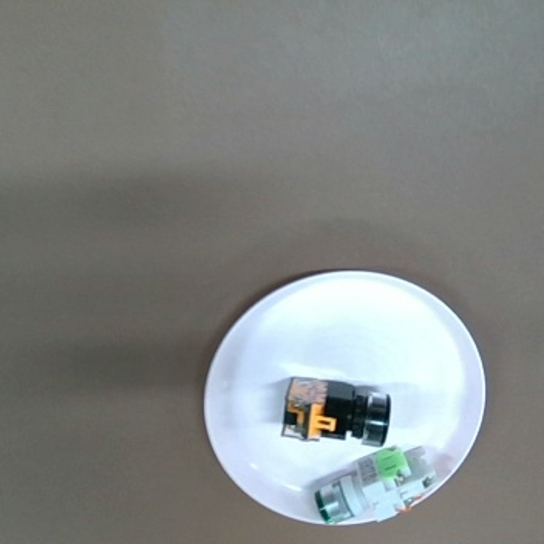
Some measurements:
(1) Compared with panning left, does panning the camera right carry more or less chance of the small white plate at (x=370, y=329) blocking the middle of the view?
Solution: more
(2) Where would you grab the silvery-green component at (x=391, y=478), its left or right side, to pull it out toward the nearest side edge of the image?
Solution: right
